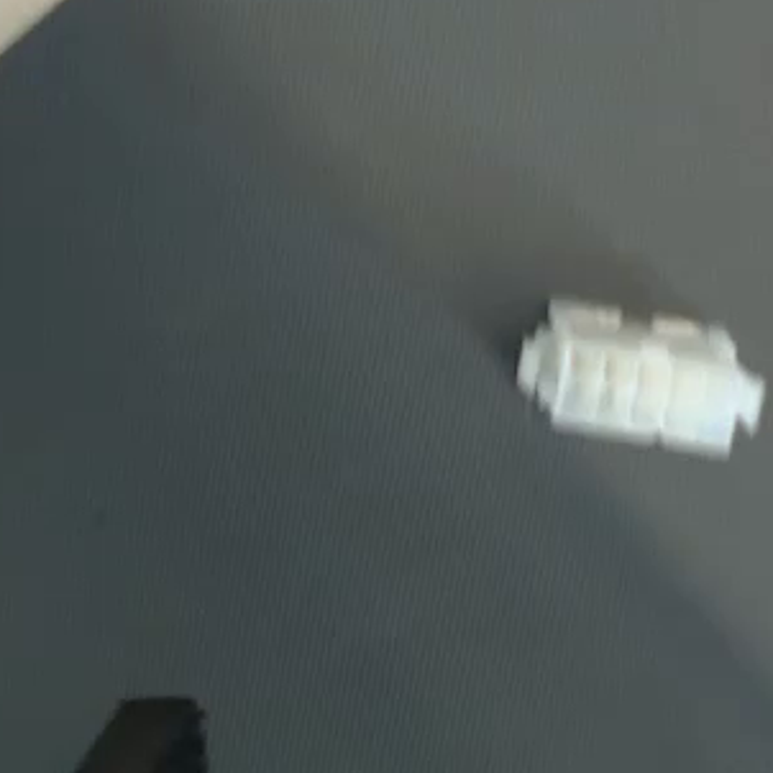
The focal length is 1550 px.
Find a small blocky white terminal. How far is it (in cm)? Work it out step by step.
Pixel: (666, 382)
Edges: (520, 356), (762, 399)
Size in the image = √((762 − 520)² + (399 − 356)²) = 246 px
Physical size ≈ 3.1 cm
Distance from the camera = focal length × physical size / size in the image = 1550 × 3.1 / 246 = 19.5 cm
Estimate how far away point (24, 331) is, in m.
0.215
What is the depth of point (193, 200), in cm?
21.0
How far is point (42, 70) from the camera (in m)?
0.207
